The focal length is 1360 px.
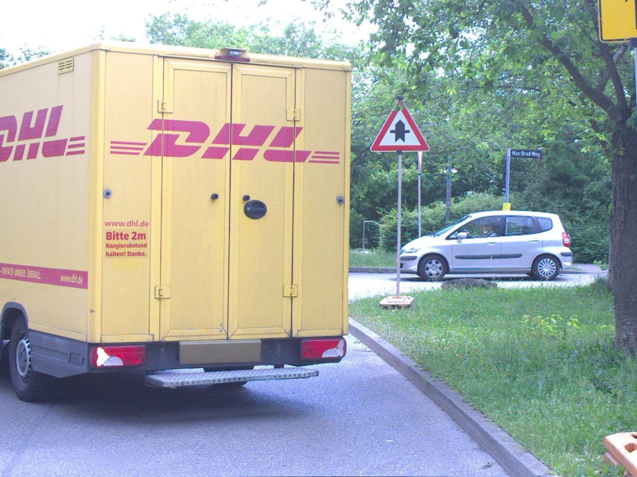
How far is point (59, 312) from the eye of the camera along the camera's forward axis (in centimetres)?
1004

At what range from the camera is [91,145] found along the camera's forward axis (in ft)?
31.0

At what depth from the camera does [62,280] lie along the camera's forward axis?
32.6 ft

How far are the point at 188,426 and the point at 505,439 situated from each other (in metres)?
2.40

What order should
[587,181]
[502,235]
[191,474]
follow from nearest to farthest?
[191,474], [502,235], [587,181]

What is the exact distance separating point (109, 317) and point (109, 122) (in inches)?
51.5

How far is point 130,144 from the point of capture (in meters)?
9.32

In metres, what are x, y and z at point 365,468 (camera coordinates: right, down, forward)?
(0.28, 1.37, 8.21)

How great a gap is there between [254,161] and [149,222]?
91 centimetres

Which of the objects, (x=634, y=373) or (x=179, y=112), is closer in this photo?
(x=179, y=112)

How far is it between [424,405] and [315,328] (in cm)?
138

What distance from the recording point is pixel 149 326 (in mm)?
9414

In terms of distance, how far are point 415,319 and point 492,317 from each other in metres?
1.66

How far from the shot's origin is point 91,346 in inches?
369

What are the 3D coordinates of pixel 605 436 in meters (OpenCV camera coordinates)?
(1.75, 1.20, 8.31)

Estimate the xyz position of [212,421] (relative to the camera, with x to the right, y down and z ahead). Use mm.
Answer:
(-778, 1335, 10032)

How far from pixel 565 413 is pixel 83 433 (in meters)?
3.29

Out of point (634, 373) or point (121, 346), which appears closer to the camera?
point (121, 346)

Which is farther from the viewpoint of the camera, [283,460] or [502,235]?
[502,235]

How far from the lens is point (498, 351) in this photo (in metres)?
12.8

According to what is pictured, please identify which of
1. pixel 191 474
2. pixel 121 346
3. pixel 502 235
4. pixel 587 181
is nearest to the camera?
pixel 191 474

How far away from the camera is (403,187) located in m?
43.4

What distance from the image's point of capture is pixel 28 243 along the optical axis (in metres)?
10.7
